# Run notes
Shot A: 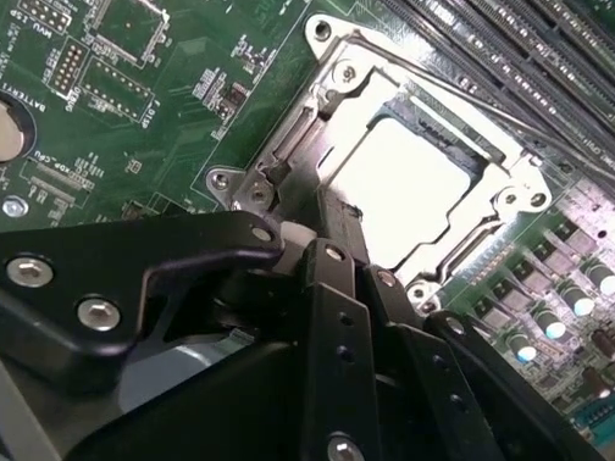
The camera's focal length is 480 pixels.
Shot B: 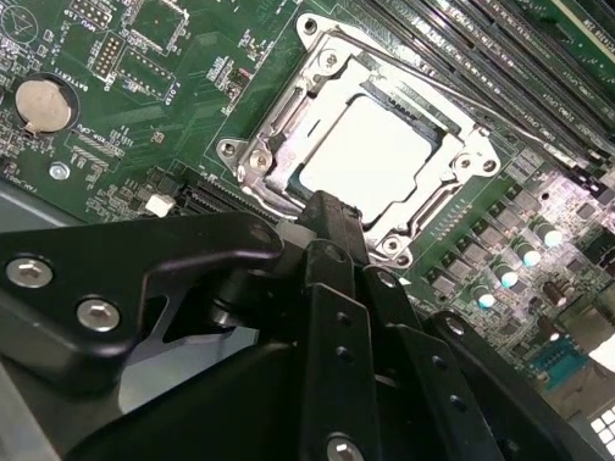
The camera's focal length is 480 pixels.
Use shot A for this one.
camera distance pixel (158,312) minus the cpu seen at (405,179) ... -2.5 in.
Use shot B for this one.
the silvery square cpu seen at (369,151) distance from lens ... 7.7 in.
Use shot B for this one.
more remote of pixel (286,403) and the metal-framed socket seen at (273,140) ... The metal-framed socket seen at (273,140).
